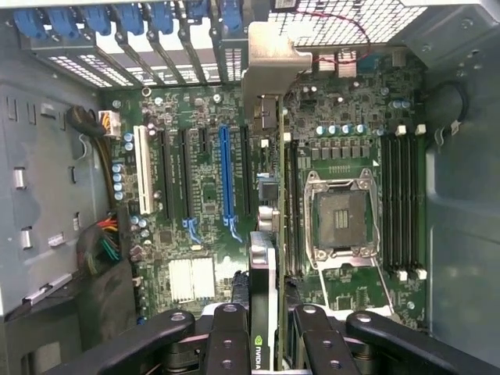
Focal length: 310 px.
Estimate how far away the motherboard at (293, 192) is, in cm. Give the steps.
Real size ~ 31.7 cm
Edge pixels: (115, 196), (424, 190)
Apparent size = sqrt((424 - 115)**2 + (196 - 190)**2) = 309 px
Depth = focal length * real size / apparent size = 310 * 31.7 / 309 = 31.8 cm
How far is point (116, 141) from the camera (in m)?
0.307
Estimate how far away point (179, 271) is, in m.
0.314
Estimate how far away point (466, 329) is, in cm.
27.2
